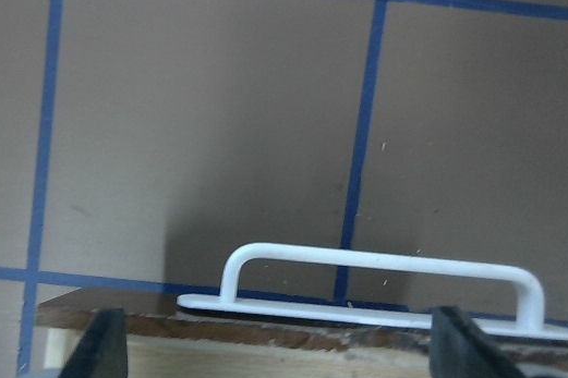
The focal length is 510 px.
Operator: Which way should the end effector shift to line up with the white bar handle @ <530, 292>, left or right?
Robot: Measured against the claw, the white bar handle @ <530, 292> lies right.
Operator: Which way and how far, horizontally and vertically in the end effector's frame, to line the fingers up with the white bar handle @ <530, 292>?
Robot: To line the gripper up with the white bar handle @ <530, 292> in its own frame, it should move 0.135 m right and 0.036 m down.
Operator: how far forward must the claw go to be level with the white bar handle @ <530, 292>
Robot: Along the gripper's pointing direction, the white bar handle @ <530, 292> lies ahead of the fingertips by 0.101 m.
